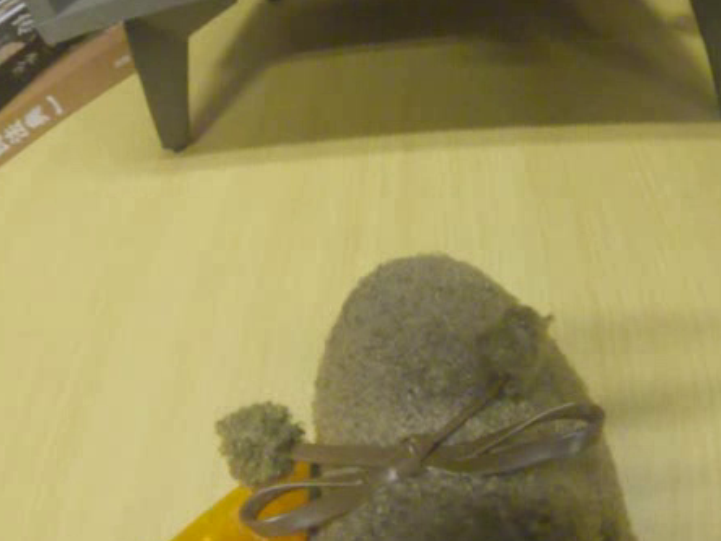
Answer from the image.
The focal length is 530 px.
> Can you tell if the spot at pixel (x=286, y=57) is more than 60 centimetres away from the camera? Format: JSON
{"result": false}
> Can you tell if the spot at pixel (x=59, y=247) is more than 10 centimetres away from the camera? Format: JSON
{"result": true}
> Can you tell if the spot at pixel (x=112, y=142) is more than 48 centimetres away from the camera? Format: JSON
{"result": false}
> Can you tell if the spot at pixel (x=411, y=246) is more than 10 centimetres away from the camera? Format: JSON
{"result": true}
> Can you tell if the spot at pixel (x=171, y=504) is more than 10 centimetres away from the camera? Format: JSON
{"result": true}
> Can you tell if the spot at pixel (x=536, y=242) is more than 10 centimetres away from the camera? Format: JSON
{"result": true}
